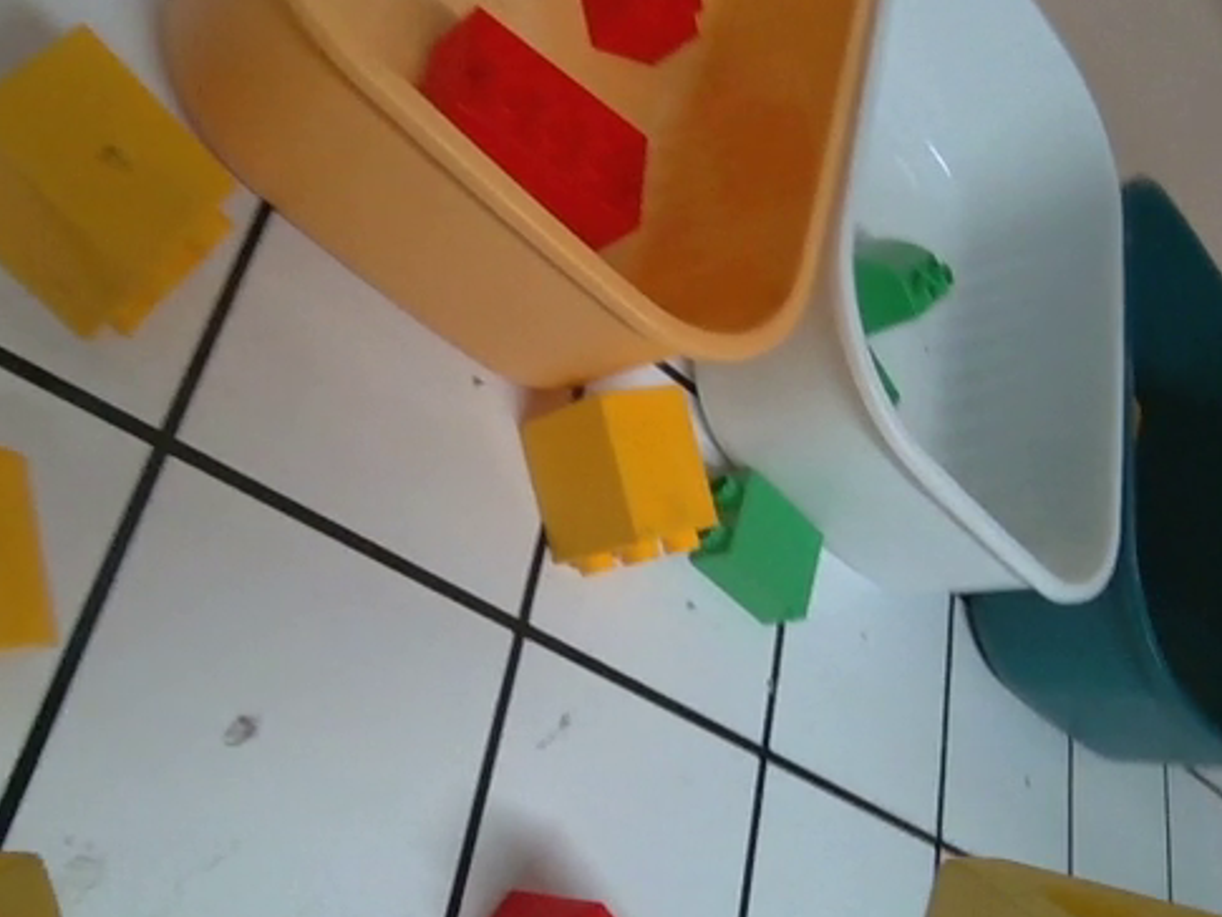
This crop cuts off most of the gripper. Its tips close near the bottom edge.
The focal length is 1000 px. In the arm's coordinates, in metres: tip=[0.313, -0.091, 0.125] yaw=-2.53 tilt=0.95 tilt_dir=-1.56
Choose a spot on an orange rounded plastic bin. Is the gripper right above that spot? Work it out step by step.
Orange rounded plastic bin: pixel (298, 34)
Going straight down, the gripper lands at: (91, 863)
Offset right in the image ≈ 0.002 m
Offset up in the image ≈ 0.142 m
Image right, in the arm's axes = (cos(yaw), sin(yaw)) = (cos(-2.53), sin(-2.53)) = (-0.819, -0.574)
Image up, in the arm's axes = (-sin(yaw), cos(yaw)) = (0.574, -0.819)
Move = offset right * image right + offset up * image up = 0.002 * (-0.819, -0.574) + 0.142 * (0.574, -0.819) = (0.080, -0.117) m
Target = tip + move = (0.313, -0.091) + (0.080, -0.117) = (0.393, -0.208) m
Length of the move = sqrt(0.080^2 + (-0.117)^2) = 0.142 m
Lined up (within 0.02 m)? 0.142 >= 0.02, so no
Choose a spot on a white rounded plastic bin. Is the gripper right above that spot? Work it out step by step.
White rounded plastic bin: pixel (961, 159)
Going straight down, the gripper lands at: (91, 863)
Offset right in the image ≈ 0.331 m
Offset up in the image ≈ 0.286 m
Image right, in the arm's axes = (cos(yaw), sin(yaw)) = (cos(-2.53), sin(-2.53)) = (-0.819, -0.574)
Image up, in the arm's axes = (-sin(yaw), cos(yaw)) = (0.574, -0.819)
Move = offset right * image right + offset up * image up = 0.331 * (-0.819, -0.574) + 0.286 * (0.574, -0.819) = (-0.107, -0.424) m
Target = tip + move = (0.313, -0.091) + (-0.107, -0.424) = (0.206, -0.515) m
Length of the move = sqrt((-0.107)^2 + (-0.424)^2) = 0.437 m
Lined up (within 0.02 m)? 0.437 >= 0.02, so no
